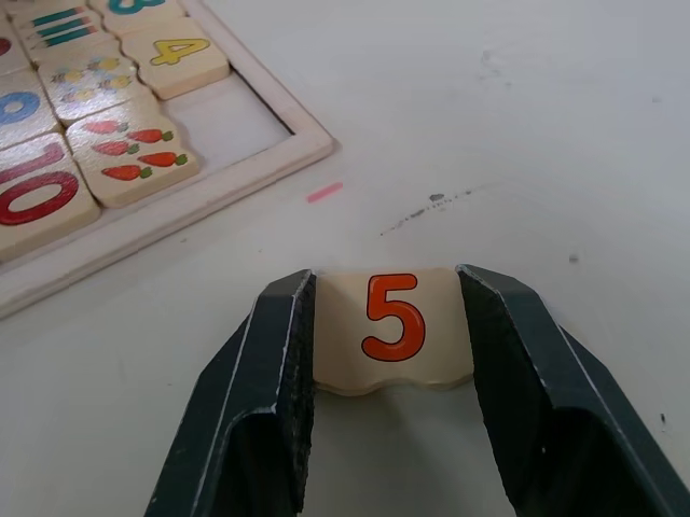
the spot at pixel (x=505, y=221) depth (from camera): 0.11 m
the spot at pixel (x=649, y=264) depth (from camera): 0.11 m
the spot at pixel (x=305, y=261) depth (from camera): 0.11 m
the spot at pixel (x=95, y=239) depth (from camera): 0.11 m
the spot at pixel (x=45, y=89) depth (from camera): 0.13 m
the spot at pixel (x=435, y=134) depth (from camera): 0.13 m
